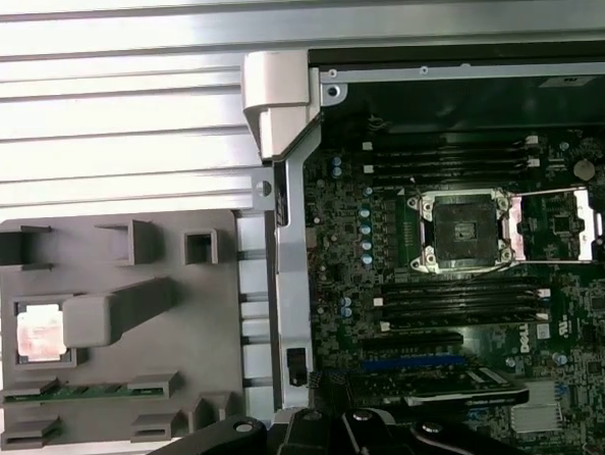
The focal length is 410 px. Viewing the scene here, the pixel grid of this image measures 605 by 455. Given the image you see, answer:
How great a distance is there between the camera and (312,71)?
217mm

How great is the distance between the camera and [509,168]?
14.38 inches

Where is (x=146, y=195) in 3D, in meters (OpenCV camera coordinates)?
(-0.148, -0.030, 0.381)

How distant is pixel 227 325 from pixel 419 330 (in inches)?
6.86

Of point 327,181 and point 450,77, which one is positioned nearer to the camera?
point 450,77

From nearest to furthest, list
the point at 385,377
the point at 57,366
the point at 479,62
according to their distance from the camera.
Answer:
the point at 479,62 < the point at 385,377 < the point at 57,366

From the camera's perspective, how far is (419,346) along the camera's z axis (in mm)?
360

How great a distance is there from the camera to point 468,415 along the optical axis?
1.165 feet

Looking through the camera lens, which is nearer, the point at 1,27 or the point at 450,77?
the point at 450,77

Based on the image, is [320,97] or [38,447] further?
[38,447]

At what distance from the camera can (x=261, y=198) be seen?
0.228 m

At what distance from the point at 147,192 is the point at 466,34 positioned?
1.119 feet

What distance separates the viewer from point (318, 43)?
0.386 metres

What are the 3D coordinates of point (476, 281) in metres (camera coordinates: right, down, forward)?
(0.157, 0.048, 0.363)

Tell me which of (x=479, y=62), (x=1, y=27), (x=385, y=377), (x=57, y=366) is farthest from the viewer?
(x=1, y=27)

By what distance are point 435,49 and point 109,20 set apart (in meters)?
0.324

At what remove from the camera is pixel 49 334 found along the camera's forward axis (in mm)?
353

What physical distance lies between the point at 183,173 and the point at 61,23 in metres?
0.187

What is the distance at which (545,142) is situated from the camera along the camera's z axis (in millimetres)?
371

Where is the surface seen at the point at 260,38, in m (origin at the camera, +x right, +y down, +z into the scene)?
(-0.040, -0.181, 0.386)

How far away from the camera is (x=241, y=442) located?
0.340ft

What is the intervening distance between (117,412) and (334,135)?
12.60 inches

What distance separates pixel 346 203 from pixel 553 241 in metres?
0.195
